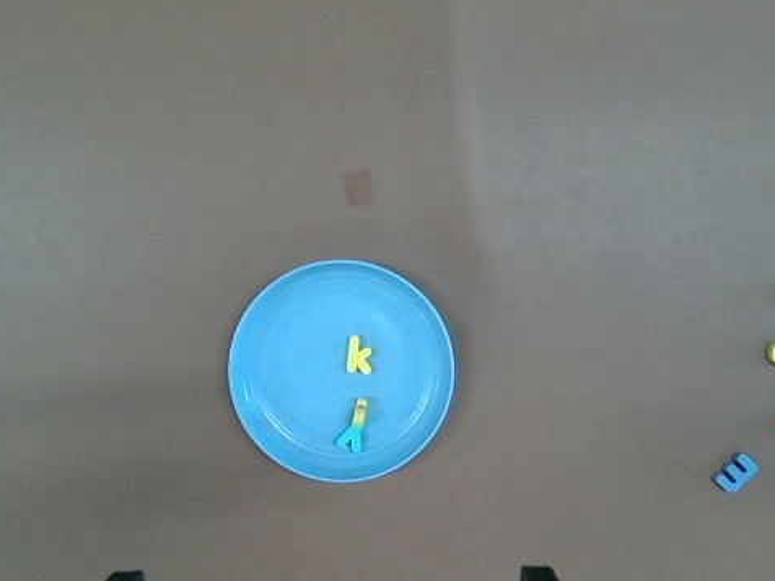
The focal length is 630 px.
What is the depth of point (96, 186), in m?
0.558
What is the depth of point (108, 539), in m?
0.592
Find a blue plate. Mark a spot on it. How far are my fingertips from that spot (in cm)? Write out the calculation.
Where the fingertips would meet: at (336, 580), depth ≈ 16.4 cm
Blue plate: at (282, 370), depth ≈ 57.2 cm
Ahead = object depth - fingertip depth = 57.2 - 16.4 = 40.8 cm
Right of the fingertips ≈ -7.5 cm
Down from the fingertips ≈ -3.7 cm
Distance = sqrt(ahead^2 + right^2 + down^2) = sqrt(40.8^2 + (-7.5)^2 + (-3.7)^2) = 41.6 cm
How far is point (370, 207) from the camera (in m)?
0.563
